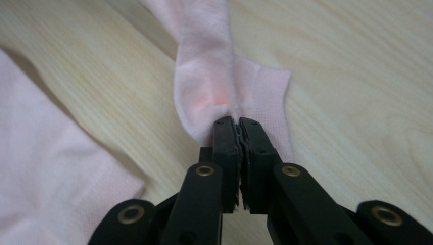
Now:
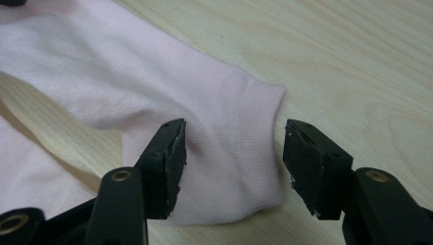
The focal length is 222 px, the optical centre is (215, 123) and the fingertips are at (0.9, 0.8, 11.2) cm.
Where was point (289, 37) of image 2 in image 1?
[319, 44]
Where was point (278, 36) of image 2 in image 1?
[309, 42]
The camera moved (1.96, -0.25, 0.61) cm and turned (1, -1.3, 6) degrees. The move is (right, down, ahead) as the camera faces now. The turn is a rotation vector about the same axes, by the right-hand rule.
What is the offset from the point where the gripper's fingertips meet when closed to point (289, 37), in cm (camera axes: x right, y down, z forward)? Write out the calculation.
Same point in image 1: (319, 44)
Lens distortion: small
Without the rotation = (319, 44) rotated by (-1, 1.3, -6) degrees = (316, 37)
Parallax in x = 316 - 289 = 27 px
Pixels from centre = 316 - 215 = 101 px
Depth = (focal length * move right - pixels from centre * move ahead) / parallax = (222 * 1.96 - 101 * 0.61) / 27 = (435.12 - 61.61) / 27 = 373.51 / 27 = 13.8 cm
Right of the camera = (x - centre x) * depth / focal length = (289 - 215) * 13.8 / 222 = 4.6 cm
Down from the camera = (y - centre y) * depth / focal length = (37 - 123) * 13.8 / 222 = -5.3 cm
From the fingertips = (right, down, depth) - fingertips = (4.6, -5.3, 13.8) - (0.9, 0.8, 11.2) = (3.7, -6.1, 2.6) cm
Is that point where the fingertips would close? no
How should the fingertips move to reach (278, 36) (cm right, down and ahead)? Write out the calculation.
Same point in image 1: (309, 42)
Lens distortion: small
Without the rotation = (309, 42) rotated by (-1, 1.3, -6) degrees = (305, 36)
Parallax in x = 305 - 278 = 27 px
Pixels from centre = 305 - 215 = 90 px
Depth = (focal length * move right - pixels from centre * move ahead) / parallax = (222 * 1.96 - 90 * 0.61) / 27 = (435.12 - 54.9) / 27 = 380.22 / 27 = 14.1 cm
Right of the camera = (x - centre x) * depth / focal length = (278 - 215) * 14.1 / 222 = 4.0 cm
Down from the camera = (y - centre y) * depth / focal length = (36 - 123) * 14.1 / 222 = -5.5 cm
From the fingertips = (right, down, depth) - fingertips = (4.0, -5.5, 14.1) - (0.9, 0.8, 11.2) = (3.1, -6.3, 2.9) cm
Is that point where the fingertips would close? no
